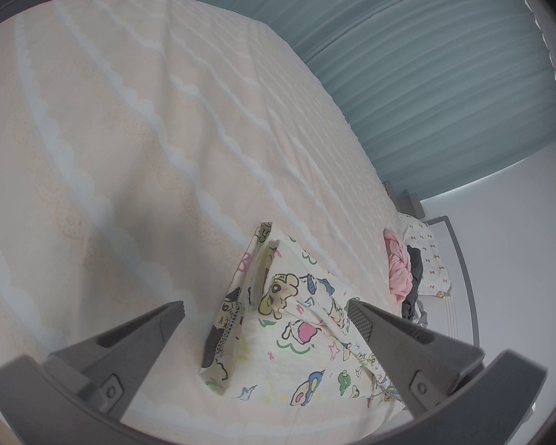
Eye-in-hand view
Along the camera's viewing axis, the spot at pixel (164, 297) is 0.095 m out.
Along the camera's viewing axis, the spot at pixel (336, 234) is 0.312 m out.
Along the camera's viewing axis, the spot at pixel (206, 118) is 0.163 m out.
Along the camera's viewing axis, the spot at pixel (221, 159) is 0.165 m out.
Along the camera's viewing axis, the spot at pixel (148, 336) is 0.052 m out.
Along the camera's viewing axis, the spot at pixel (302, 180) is 0.276 m out.
